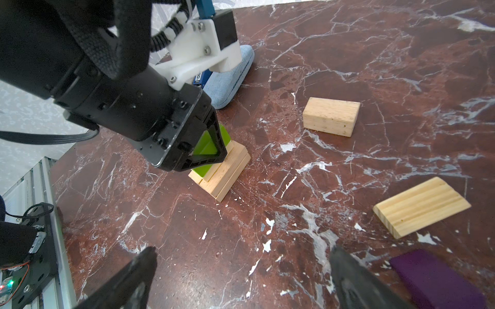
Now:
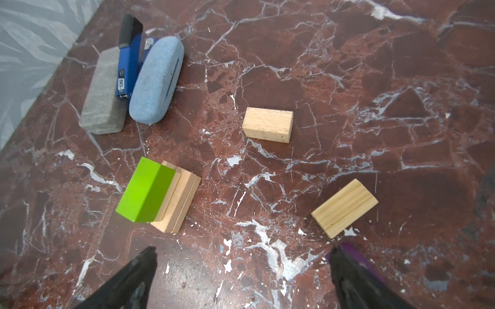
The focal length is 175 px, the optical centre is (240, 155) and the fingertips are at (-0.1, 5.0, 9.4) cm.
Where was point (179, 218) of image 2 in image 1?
[224, 189]
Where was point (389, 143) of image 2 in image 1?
[486, 148]
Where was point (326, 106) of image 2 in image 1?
[397, 106]
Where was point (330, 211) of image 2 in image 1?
[401, 206]
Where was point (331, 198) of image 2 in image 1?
[401, 193]
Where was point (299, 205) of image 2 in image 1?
[359, 199]
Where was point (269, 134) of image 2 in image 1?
[330, 122]
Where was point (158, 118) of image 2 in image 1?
[222, 104]
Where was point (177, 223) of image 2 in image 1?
[222, 192]
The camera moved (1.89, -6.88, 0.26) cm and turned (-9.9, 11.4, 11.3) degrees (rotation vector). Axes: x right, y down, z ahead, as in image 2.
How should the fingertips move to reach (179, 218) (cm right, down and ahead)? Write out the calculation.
Same point in image 1: (224, 189)
Lens distortion: small
With the camera's turn undone = (224, 189) rotated by (9.9, -11.4, -11.3) degrees = (193, 165)
Shift in y = 165 - 218 = -53 px
Pixels from centre = 165 - 155 = 10 px
Depth = (focal length · move down - pixels from centre · move ahead) / shift = (175 · (-6.88) - 10 · 0.26) / (-53) = (-1204 - 2.6) / (-53) = -1206.6 / (-53) = 22.8 cm
Right of the camera ≈ -8.0 cm
Down from the camera ≈ 7.7 cm
Offset = (right, down, depth) - fingertips = (-8.0, 7.7, 22.8) - (-0.1, 5.0, 9.4) = (-7.9, 2.7, 13.4) cm
Between the fingers? no
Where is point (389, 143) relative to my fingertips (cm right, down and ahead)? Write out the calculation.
Same point in image 1: (486, 148)
Lens distortion: small
With the camera's turn undone = (486, 148) rotated by (9.9, -11.4, -11.3) degrees = (404, 85)
Shift in y = 85 - 143 = -58 px
Pixels from centre = 85 - 155 = -70 px
Depth = (focal length · move down - pixels from centre · move ahead) / shift = (175 · (-6.88) - (-70) · 0.26) / (-58) = (-1204 - (-18.2)) / (-58) = -1185.8 / (-58) = 20.4 cm
Right of the camera = (x - centre x) · depth / focal length = (389 - 240) · 20.4 / 175 = 17.4 cm
Down from the camera = (y - centre y) · depth / focal length = (143 - 155) · 20.4 / 175 = -1.4 cm
Offset = (right, down, depth) - fingertips = (17.4, -1.4, 20.4) - (-0.1, 5.0, 9.4) = (17.5, -6.4, 11.0) cm
Between the fingers? no
